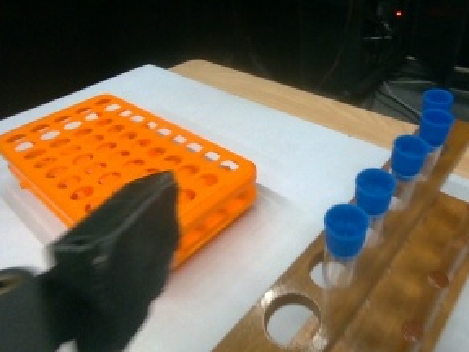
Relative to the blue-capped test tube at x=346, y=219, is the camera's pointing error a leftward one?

Yes

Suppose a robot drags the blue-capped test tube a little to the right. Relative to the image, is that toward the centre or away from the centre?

Away from the centre

